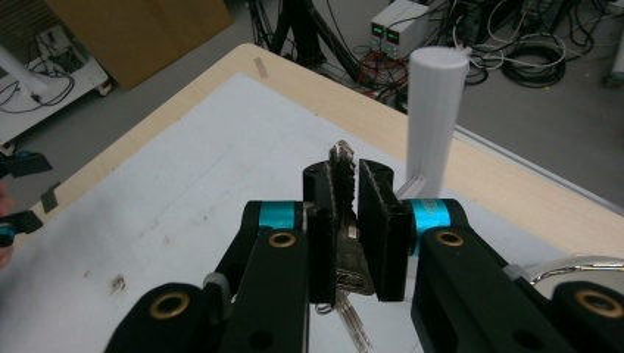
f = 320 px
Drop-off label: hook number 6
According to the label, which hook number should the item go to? It should go to hook number 6.
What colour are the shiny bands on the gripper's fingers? The shiny bands are teal blue.
Judging from the image, how far is the spot at column 39, row 90 from the white peg stand at column 437, row 111? Answer in a sentence. The estimated distance from the white peg stand at column 437, row 111 to the spot at column 39, row 90 is 2.32 m.
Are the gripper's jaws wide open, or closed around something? The jaws are closed around something.
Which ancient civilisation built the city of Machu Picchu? The Inca civilisation built Machu Picchu.
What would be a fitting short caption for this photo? Robot gripper holding a key
